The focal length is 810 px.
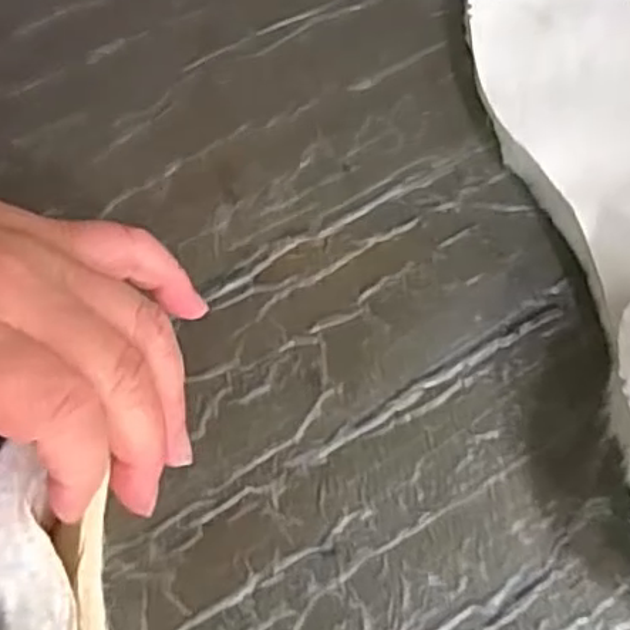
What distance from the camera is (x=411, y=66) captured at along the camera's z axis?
380 millimetres

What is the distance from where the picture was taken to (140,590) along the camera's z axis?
303 mm

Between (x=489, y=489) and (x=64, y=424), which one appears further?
(x=489, y=489)

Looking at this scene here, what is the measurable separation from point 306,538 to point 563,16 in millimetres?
262

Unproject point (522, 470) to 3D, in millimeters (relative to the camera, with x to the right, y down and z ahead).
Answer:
(80, 58, 325)

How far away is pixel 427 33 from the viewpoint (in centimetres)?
38.7

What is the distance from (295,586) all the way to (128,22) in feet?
0.869

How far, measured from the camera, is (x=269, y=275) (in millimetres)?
345

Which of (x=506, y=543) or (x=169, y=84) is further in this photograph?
(x=169, y=84)

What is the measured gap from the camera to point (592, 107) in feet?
1.172

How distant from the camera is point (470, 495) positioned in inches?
12.67

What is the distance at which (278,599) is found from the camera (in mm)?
305

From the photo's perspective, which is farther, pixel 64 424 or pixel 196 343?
pixel 196 343

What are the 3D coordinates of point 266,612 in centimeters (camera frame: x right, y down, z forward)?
(-1.7, 10.4, 30.4)

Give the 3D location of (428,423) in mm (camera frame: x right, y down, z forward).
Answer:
(45, 41, 329)

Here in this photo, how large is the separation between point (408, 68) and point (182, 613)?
0.831 feet

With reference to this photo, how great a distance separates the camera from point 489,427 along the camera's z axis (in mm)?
330

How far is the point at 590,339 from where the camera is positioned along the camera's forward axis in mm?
345

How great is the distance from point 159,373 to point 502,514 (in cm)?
15.2

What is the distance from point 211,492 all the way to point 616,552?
0.499 feet

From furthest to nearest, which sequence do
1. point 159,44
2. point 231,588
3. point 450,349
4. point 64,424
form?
1. point 159,44
2. point 450,349
3. point 231,588
4. point 64,424

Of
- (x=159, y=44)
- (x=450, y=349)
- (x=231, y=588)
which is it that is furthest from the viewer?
(x=159, y=44)

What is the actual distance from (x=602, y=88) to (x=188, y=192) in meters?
0.193
